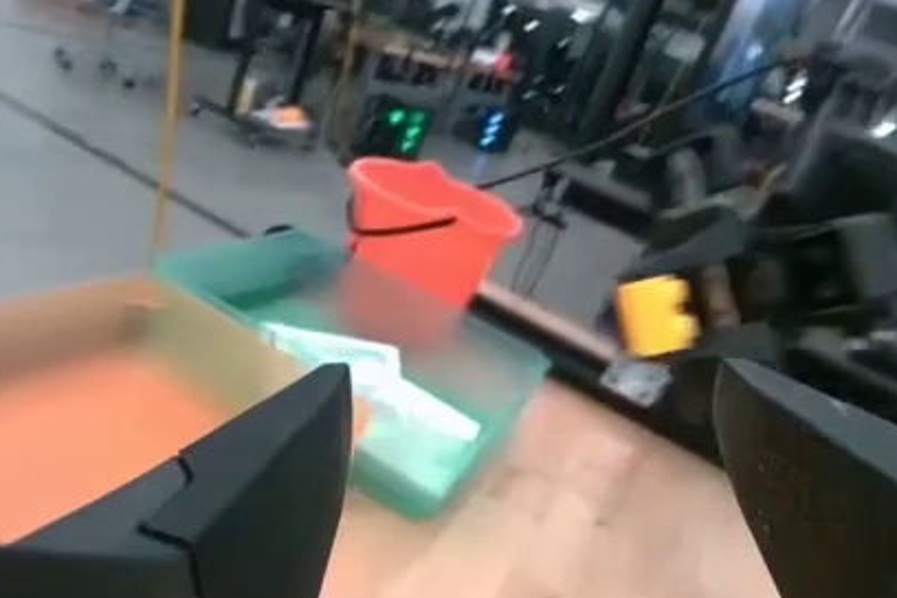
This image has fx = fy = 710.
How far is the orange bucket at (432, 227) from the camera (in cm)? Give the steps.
True size ≈ 13.0 cm
Edge pixels: (355, 190), (493, 259)
Apparent size = √((493 - 355)² + (259 - 190)²) = 154 px
Depth = focal length · true size / apparent size = 710 · 13.0 / 154 = 59.9 cm
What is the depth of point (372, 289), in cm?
61.0
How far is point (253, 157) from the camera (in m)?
4.095
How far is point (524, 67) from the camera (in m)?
5.008
